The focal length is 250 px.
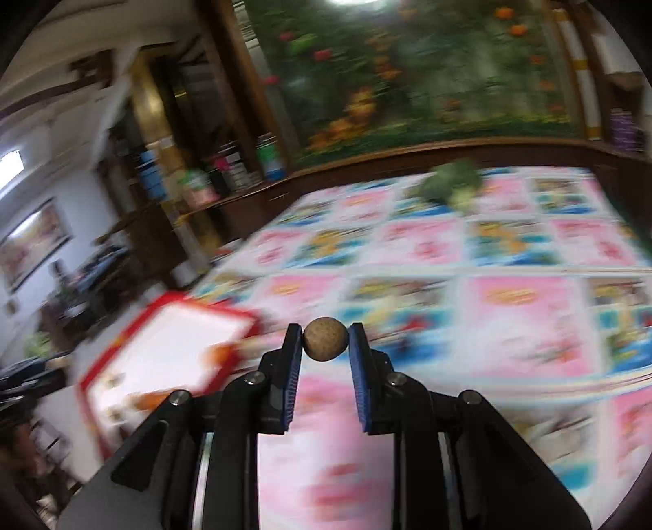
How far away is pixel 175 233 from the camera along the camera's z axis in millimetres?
2223

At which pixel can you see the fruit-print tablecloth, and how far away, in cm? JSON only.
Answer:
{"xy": [469, 294], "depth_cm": 22.8}

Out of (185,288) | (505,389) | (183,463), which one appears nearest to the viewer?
(183,463)

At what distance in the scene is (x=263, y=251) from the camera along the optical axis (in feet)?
1.632

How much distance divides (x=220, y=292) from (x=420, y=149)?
110.6cm

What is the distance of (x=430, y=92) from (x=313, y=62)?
0.657 meters

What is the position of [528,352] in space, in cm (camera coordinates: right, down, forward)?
(16.9, 6.9, 14.6)

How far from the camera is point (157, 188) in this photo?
3.387 meters

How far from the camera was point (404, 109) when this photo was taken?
1054 millimetres

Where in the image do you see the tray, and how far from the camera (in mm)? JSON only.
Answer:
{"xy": [175, 347], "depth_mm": 300}

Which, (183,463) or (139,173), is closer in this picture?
(183,463)

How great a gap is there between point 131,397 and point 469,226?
0.541 metres

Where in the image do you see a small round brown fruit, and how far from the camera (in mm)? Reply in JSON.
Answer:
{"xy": [325, 345], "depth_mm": 114}

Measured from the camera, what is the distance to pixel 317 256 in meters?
0.408

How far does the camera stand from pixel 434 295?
0.808ft

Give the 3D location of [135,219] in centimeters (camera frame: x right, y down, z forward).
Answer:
(-95.1, -25.3, 99.6)

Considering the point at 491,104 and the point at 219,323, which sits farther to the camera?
the point at 491,104

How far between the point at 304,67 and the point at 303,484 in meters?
1.625

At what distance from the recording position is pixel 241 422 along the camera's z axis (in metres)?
0.058

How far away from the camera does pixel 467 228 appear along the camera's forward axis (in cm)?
32.6
